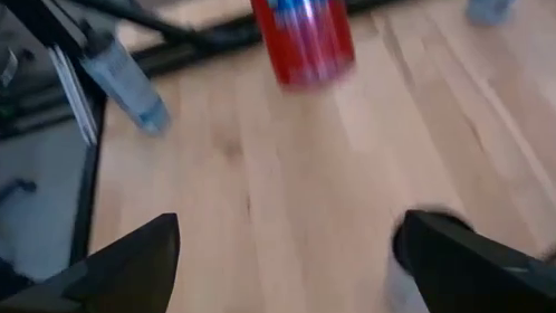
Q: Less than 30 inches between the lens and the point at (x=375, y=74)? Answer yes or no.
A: Yes
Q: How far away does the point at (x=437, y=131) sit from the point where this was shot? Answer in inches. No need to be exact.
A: Approx. 18 inches
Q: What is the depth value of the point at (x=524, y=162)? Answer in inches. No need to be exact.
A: Approx. 16 inches
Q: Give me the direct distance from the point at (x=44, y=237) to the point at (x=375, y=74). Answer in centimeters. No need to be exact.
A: Approx. 157 centimeters
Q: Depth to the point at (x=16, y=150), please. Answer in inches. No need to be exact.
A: Approx. 72 inches
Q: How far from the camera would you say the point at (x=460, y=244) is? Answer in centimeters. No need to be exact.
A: Approx. 8 centimeters
